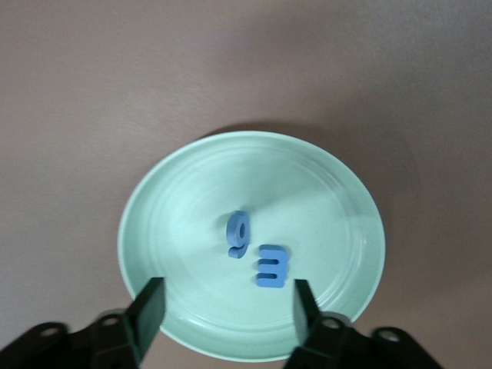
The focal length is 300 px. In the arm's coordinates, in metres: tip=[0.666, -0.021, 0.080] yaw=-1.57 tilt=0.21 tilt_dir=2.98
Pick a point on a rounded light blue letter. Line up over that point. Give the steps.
Rounded light blue letter: at (238, 234)
Going straight down, the gripper lands at: (237, 247)
Error right in the image ~ 0.001 m
Error up in the image ~ 0.009 m
Image right, in the arm's axes = (cos(yaw), sin(yaw)) = (cos(-1.57), sin(-1.57)) = (0.001, -1.000)
Image up, in the arm's axes = (-sin(yaw), cos(yaw)) = (1.000, 0.001)
Move = error right * image right + error up * image up = 0.001 * (0.001, -1.000) + 0.009 * (1.000, 0.001) = (0.009, -0.001) m
Goal = tip + move = (0.666, -0.021) + (0.009, -0.001) = (0.675, -0.022) m
Distance to move = sqrt(0.009**2 + (-0.001)**2) = 0.009 m
Lined up before the move (within 0.02 m)? 0.009 < 0.02, so yes
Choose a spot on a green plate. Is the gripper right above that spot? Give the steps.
Green plate: at (169, 222)
Going straight down, the gripper lands at: (237, 247)
Error right in the image ~ -0.055 m
Error up in the image ~ 0.012 m
Image right, in the arm's axes = (cos(yaw), sin(yaw)) = (cos(-1.57), sin(-1.57)) = (0.001, -1.000)
Image up, in the arm's axes = (-sin(yaw), cos(yaw)) = (1.000, 0.001)
Move = error right * image right + error up * image up = -0.055 * (0.001, -1.000) + 0.012 * (1.000, 0.001) = (0.012, 0.055) m
Goal = tip + move = (0.666, -0.021) + (0.012, 0.055) = (0.678, 0.034) m
Distance to move = sqrt(0.012**2 + 0.055**2) = 0.056 m
Lined up (within 0.02 m)? 0.056 >= 0.02, so no
